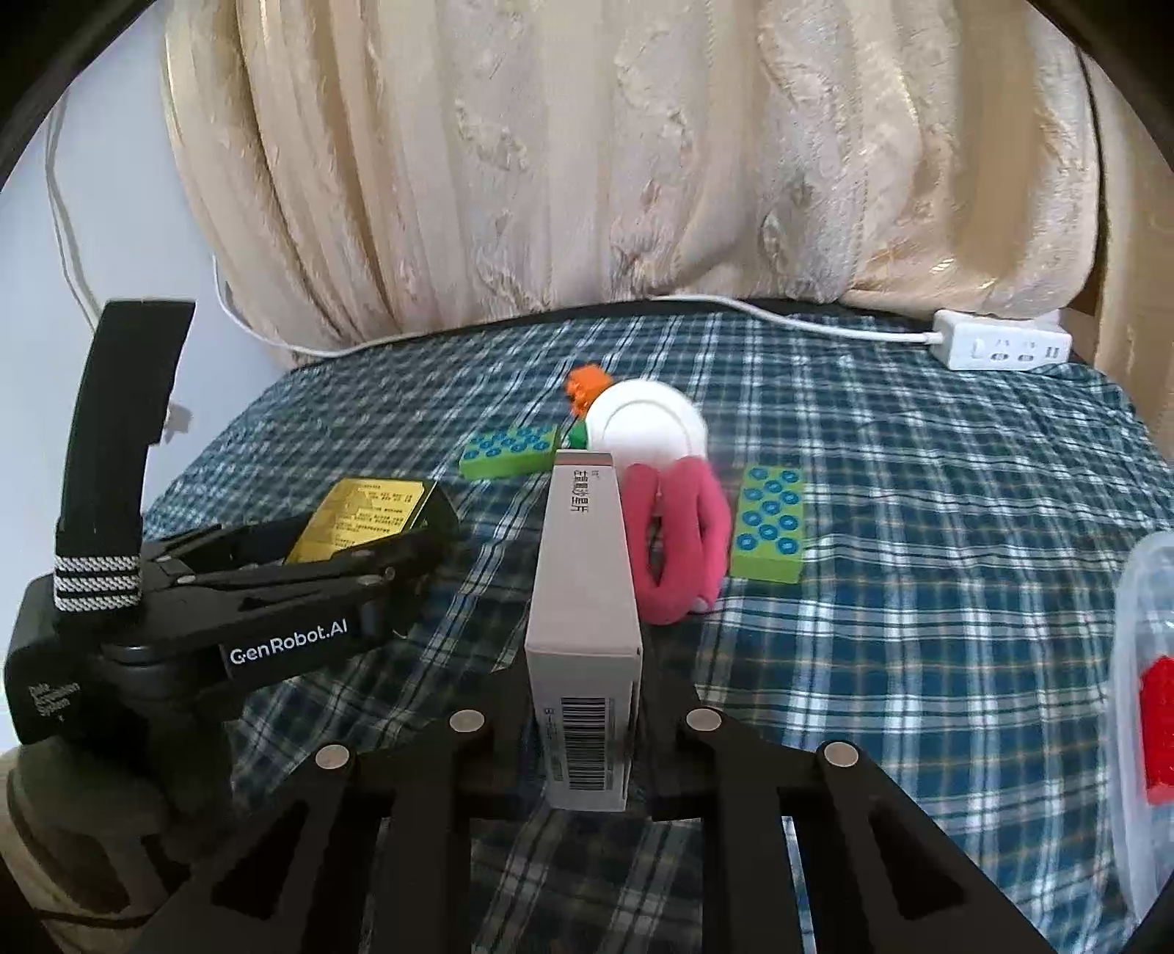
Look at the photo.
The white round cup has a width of 5.2 cm.
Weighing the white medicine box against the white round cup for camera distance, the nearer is the white medicine box.
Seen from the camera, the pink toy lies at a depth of 17.4 cm.
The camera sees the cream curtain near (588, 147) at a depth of 33.8 cm.
